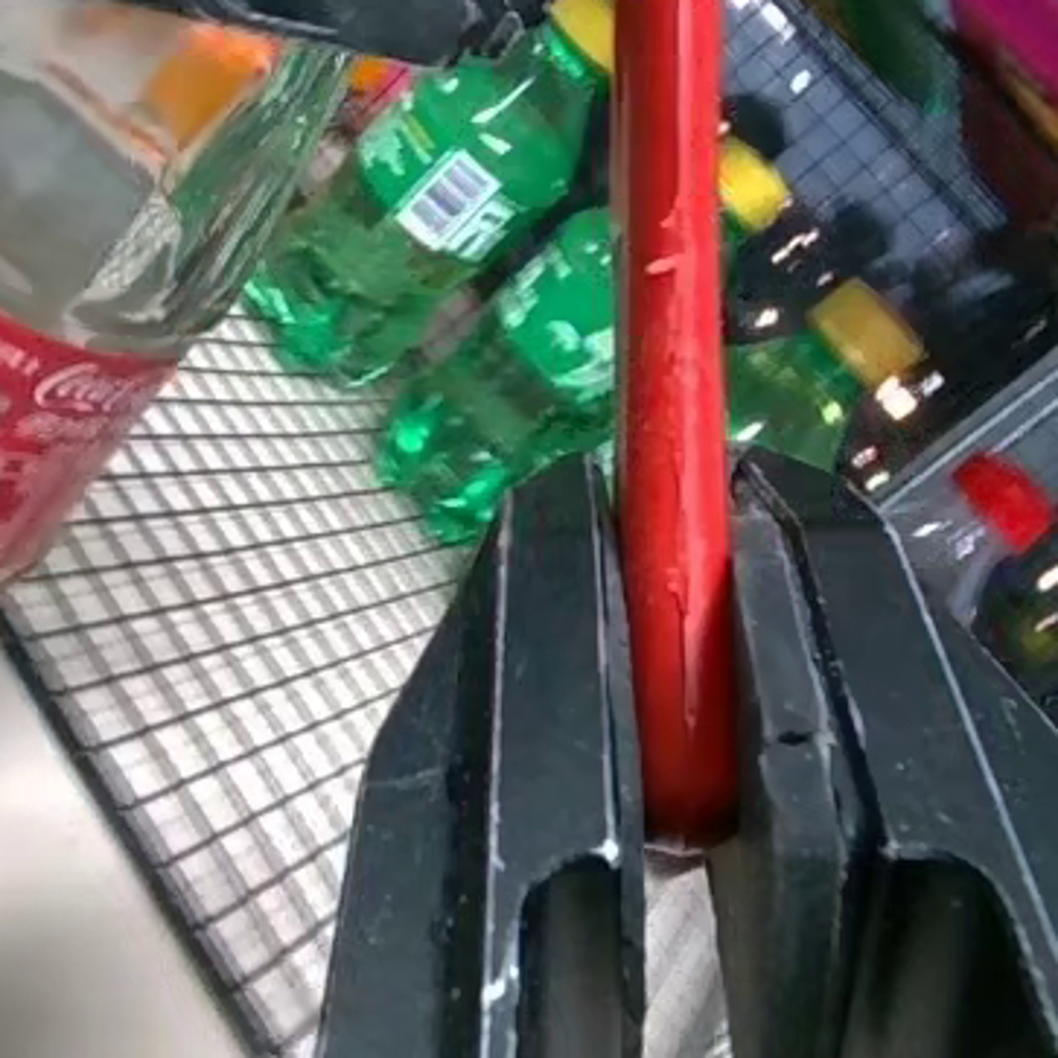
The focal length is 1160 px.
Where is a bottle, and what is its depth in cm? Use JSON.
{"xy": [456, 170], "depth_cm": 36.3}
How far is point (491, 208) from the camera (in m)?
0.369
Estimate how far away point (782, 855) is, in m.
0.060
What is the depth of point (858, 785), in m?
0.063
